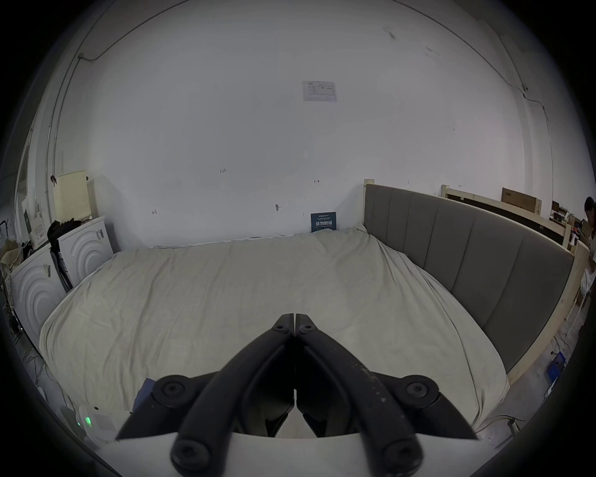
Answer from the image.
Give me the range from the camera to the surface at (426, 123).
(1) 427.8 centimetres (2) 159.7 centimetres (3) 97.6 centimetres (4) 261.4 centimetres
3
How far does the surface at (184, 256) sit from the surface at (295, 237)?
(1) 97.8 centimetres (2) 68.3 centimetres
2
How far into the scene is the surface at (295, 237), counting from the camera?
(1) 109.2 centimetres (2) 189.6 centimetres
1
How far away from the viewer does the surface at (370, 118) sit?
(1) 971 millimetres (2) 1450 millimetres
1
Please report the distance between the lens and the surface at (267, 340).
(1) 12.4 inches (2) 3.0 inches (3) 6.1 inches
2
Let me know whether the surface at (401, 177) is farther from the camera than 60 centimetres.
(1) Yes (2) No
1
